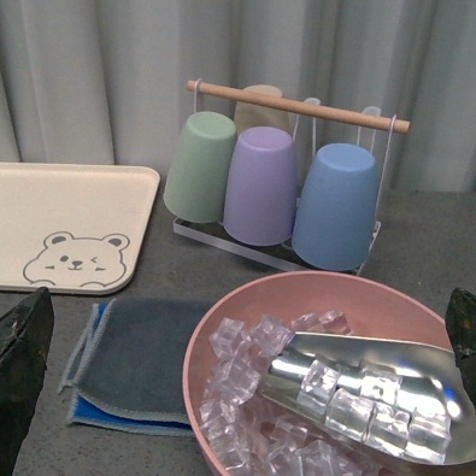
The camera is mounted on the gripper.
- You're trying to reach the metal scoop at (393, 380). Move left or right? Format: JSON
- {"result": "right"}
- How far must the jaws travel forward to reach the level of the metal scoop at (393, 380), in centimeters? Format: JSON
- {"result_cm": 13.2}
